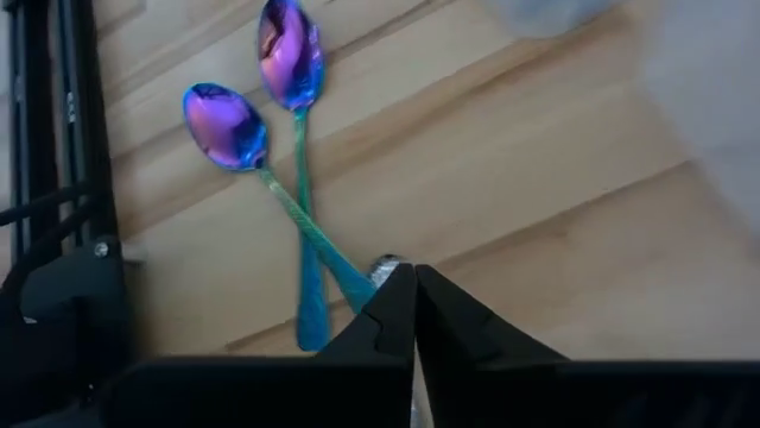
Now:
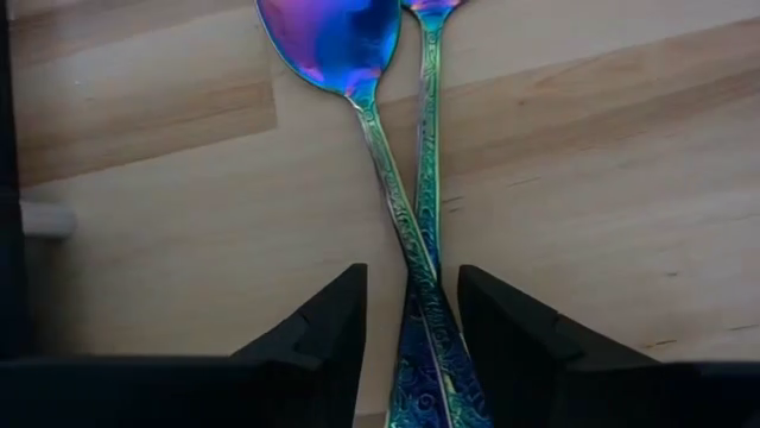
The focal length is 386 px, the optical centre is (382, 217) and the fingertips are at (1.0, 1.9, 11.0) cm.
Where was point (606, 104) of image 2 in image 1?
[384, 133]
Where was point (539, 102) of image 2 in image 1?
[356, 140]
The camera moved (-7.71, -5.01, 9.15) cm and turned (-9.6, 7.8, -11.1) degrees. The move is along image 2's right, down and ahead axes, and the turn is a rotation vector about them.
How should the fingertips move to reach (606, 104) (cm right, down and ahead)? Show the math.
In image 1: (384, 133)
Lens distortion: small
With the camera's turn undone = (384, 133) rotated by (9.6, -7.8, 11.1) degrees = (354, 58)
Disparity in x = 354 - 606 = -252 px
Pixels from centre = 354 - 382 = -28 px
Depth = (focal length * move right - pixels from centre * move ahead) / disparity = (386 * (-7.71) - (-28) * 9.15) / (-252) = (-2976.06 - (-256.2)) / (-252) = -2719.86 / (-252) = 10.8 cm
Right of the camera = (x - centre x) * depth / focal length = (606 - 382) * 10.8 / 386 = 6.3 cm
Down from the camera = (y - centre y) * depth / focal length = (104 - 217) * 10.8 / 386 = -3.2 cm
Offset = (right, down, depth) - fingertips = (6.3, -3.2, 10.8) - (1.0, 1.9, 11.0) = (5.3, -5.1, -0.2) cm
Would the fingertips close on that exact spot? no
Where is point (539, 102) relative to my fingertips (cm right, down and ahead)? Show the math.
In image 1: (356, 140)
Lens distortion: small
With the camera's turn undone = (356, 140) rotated by (9.6, -7.8, 11.1) degrees = (323, 59)
Disparity in x = 323 - 539 = -216 px
Pixels from centre = 323 - 382 = -59 px
Depth = (focal length * move right - pixels from centre * move ahead) / disparity = (386 * (-7.71) - (-59) * 9.15) / (-216) = (-2976.06 - (-539.85)) / (-216) = -2436.21 / (-216) = 11.3 cm
Right of the camera = (x - centre x) * depth / focal length = (539 - 382) * 11.3 / 386 = 4.6 cm
Down from the camera = (y - centre y) * depth / focal length = (102 - 217) * 11.3 / 386 = -3.4 cm
Offset = (right, down, depth) - fingertips = (4.6, -3.4, 11.3) - (1.0, 1.9, 11.0) = (3.6, -5.3, 0.3) cm
Would the fingertips close on that exact spot? no
